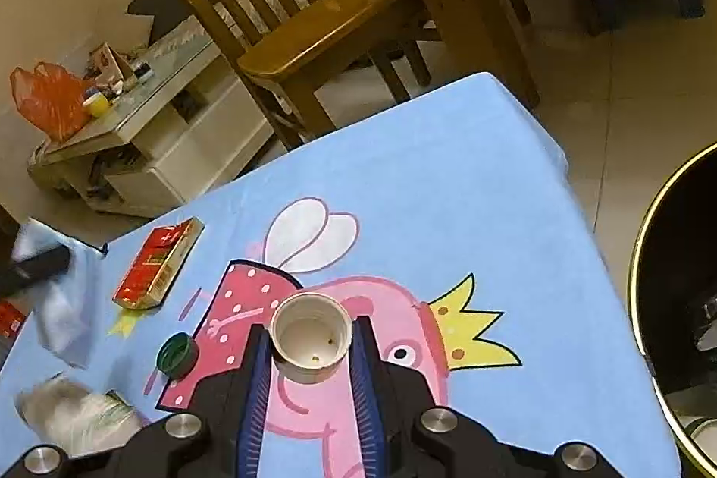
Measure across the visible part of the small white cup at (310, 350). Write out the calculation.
Real span ≈ 2.5 cm
Edge pixels: (310, 293), (310, 383)
Span in the image = 383 − 293 = 90 px
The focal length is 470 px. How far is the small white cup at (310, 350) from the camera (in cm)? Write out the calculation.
Distance from the camera = focal length × real span ÷ span in the image = 470 × 2.5 ÷ 90 = 13.1 cm
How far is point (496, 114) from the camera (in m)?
0.312
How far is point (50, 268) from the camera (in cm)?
24.6
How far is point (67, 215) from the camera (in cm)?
276.3
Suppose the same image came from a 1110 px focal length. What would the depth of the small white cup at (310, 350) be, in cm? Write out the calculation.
Distance from the camera = focal length × real span ÷ span in the image = 1110 × 2.5 ÷ 90 = 30.8 cm
